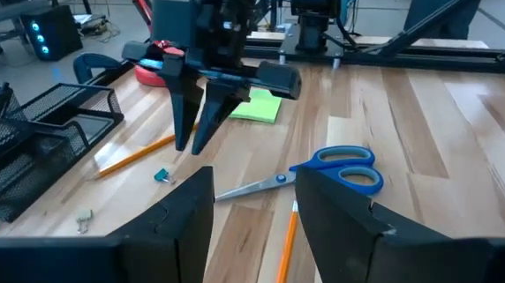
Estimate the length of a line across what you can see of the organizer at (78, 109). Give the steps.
Physical span ~ 9.6 cm
Edges: (1, 115), (59, 177)
Span in pixels = sqrt((59 - 1)**2 + (177 - 115)**2) = 85 px
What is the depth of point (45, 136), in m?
0.36
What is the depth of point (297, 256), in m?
0.25
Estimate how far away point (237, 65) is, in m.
0.28
